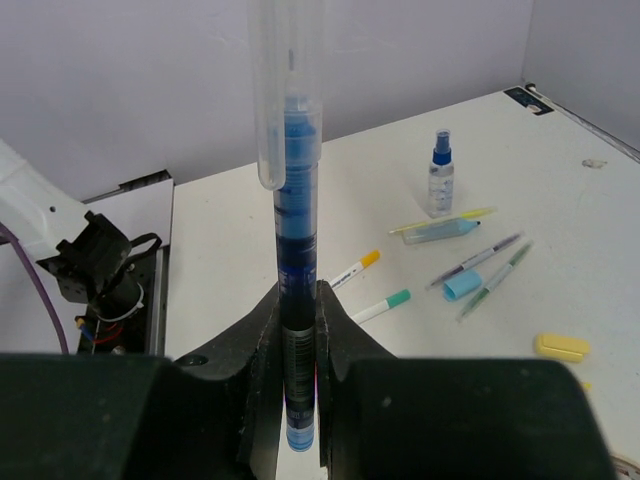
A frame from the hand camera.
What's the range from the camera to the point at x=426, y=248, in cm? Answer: 52.1cm
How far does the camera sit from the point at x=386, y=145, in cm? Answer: 70.1cm
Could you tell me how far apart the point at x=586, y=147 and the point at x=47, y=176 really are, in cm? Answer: 92.4cm
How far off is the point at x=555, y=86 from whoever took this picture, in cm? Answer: 71.7cm
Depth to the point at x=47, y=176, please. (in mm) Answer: 715mm
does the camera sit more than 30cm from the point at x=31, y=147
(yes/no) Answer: yes
